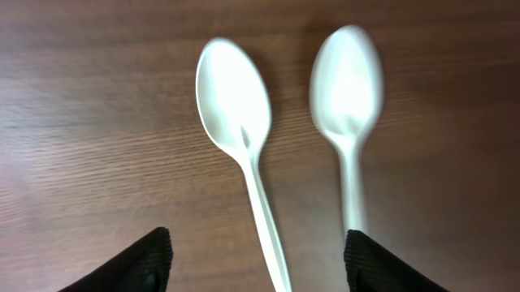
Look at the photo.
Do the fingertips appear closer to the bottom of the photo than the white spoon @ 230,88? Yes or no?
yes
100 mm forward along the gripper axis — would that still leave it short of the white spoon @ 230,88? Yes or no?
no
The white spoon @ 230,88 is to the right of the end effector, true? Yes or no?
no
